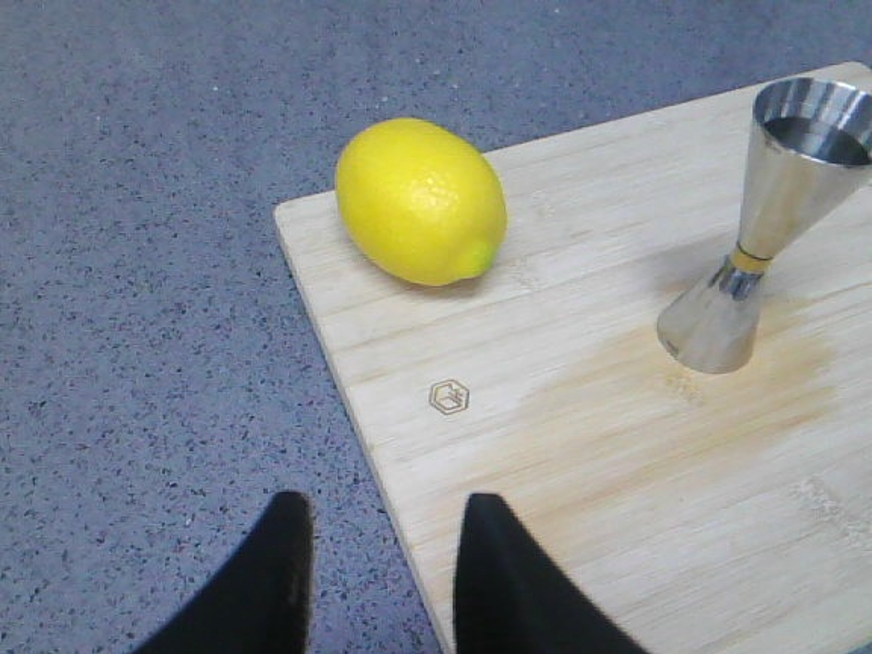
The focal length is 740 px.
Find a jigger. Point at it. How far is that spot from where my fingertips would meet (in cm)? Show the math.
Where the fingertips would meet: pixel (385, 545), depth: about 11.6 cm
Jigger: pixel (809, 144), depth: about 25.2 cm
Forward = object depth - fingertip depth = 25.2 - 11.6 = 13.6 cm
Right of the fingertips: about 14.1 cm
Down from the fingertips: about -9.6 cm
Total distance = sqrt(forward^2 + right^2 + down^2) = sqrt(13.6^2 + 14.1^2 + (-9.6)^2) = 21.8 cm
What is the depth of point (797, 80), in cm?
24.8
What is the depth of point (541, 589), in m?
0.085
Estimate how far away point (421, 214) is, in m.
0.301
